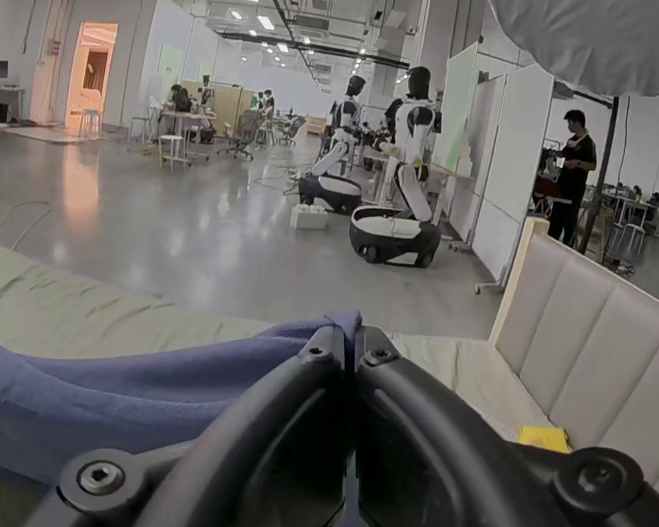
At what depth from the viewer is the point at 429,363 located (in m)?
0.88

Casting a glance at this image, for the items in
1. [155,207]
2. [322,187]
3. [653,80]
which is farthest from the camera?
[322,187]

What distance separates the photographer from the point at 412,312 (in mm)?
2152

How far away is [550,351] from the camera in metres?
0.70

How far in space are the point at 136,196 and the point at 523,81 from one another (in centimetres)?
382.7

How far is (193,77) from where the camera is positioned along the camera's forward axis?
6189 mm

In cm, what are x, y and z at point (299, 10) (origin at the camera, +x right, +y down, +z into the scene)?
(-78.7, -575.5, 676.6)

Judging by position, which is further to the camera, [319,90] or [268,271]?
[319,90]

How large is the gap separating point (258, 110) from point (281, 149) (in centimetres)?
96.0

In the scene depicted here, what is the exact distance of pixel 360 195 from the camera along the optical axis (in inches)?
151.57

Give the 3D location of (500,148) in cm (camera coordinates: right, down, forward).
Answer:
(152.7, -96.5, 280.1)

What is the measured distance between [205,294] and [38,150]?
4532mm

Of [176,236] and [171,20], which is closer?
[176,236]

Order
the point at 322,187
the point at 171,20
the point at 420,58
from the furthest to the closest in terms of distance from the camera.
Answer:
1. the point at 171,20
2. the point at 420,58
3. the point at 322,187

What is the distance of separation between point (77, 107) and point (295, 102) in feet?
15.29

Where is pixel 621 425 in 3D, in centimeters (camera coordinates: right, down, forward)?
(49.6, 32.6, 46.0)

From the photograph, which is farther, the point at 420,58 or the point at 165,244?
the point at 420,58

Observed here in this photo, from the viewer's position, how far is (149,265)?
2.13 metres

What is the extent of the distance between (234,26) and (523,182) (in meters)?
6.84

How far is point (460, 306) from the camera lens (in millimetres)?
2274

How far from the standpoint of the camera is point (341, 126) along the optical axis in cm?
346.7

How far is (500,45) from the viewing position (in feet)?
16.97

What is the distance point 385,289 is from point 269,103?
5285mm
